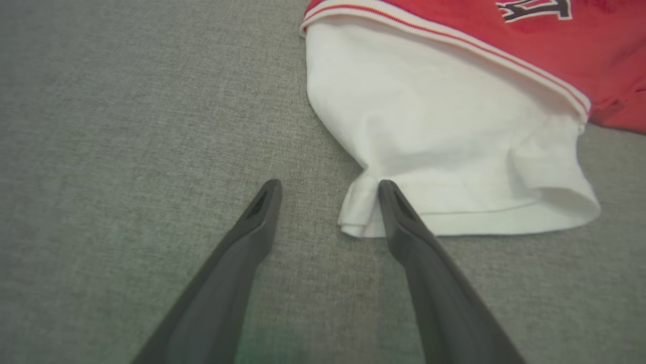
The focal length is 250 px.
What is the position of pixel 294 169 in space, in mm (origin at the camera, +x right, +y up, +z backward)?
(-11, 2, -106)

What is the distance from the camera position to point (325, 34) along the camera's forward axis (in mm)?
135

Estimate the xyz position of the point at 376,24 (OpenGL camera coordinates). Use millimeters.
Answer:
(30, 82, -133)

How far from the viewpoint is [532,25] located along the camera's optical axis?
0.467ft

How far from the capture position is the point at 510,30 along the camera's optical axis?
0.454 feet

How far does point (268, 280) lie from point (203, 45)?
0.415 ft

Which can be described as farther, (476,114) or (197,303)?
(476,114)

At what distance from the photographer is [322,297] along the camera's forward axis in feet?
0.290

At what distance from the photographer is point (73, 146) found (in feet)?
0.333

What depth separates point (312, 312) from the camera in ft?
0.284

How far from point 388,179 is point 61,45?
0.616 ft

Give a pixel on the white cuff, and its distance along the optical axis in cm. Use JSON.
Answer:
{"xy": [358, 213], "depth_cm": 9.7}

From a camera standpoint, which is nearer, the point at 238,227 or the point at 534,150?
the point at 238,227

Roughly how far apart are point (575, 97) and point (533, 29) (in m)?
0.058

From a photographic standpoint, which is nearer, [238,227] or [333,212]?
[238,227]

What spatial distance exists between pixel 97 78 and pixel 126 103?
0.025 m

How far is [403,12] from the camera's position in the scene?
131 mm

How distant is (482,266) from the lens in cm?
9.7
